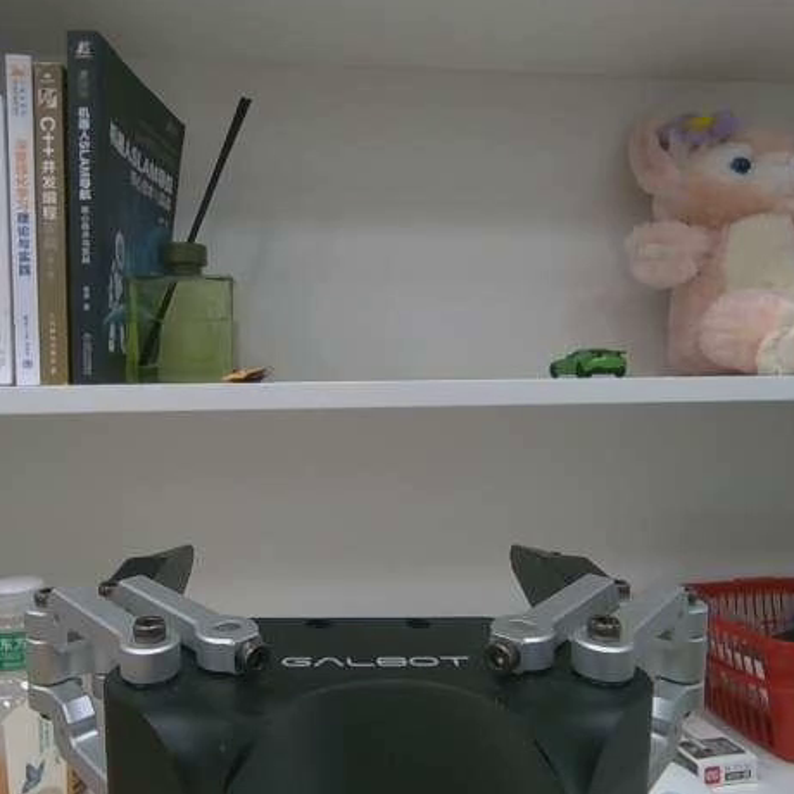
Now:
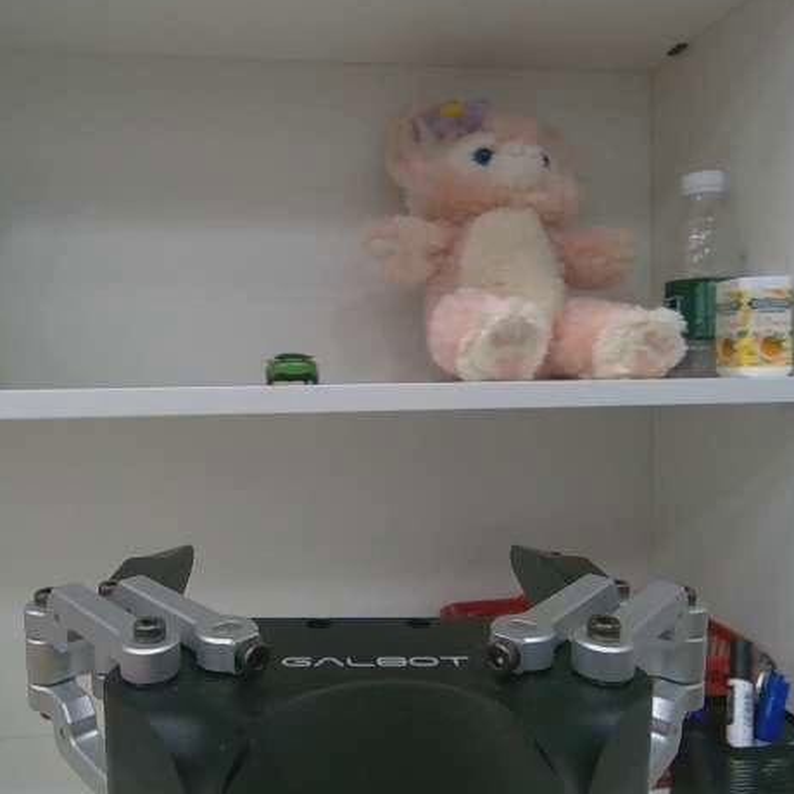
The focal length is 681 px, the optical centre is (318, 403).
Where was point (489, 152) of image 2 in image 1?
[747, 162]
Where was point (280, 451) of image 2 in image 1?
[521, 441]
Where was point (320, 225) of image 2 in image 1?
[560, 228]
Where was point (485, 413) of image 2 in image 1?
[707, 406]
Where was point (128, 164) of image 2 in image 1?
[387, 170]
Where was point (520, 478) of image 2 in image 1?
[737, 468]
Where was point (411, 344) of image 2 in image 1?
[646, 339]
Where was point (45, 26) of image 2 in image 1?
[331, 41]
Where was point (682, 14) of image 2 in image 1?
out of view
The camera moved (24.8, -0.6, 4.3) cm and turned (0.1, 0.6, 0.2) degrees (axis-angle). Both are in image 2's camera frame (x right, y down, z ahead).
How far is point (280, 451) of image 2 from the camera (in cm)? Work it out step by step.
Match in image 1: (521, 441)
Lens distortion: small
Without the rotation = (521, 441) rotated by (-0.1, -0.6, -0.2) degrees = (513, 441)
Shift in x = 513 - 280 = 233 px
Pixels from centre = 513 - 318 = 195 px
Depth = (focal length · move right - pixels from centre · move ahead) / shift = (681 · 24.8 - 195 · 4.3) / 233 = (16888.8 - 838.5) / 233 = 16050.3 / 233 = 68.9 cm
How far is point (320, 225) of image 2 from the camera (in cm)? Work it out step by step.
Match in image 1: (560, 228)
Lens distortion: small
Without the rotation = (560, 228) rotated by (-0.1, -0.6, -0.2) degrees = (551, 229)
Shift in x = 551 - 320 = 231 px
Pixels from centre = 551 - 318 = 233 px
Depth = (focal length · move right - pixels from centre · move ahead) / shift = (681 · 24.8 - 233 · 4.3) / 231 = (16888.8 - 1001.9) / 231 = 15886.9 / 231 = 68.8 cm
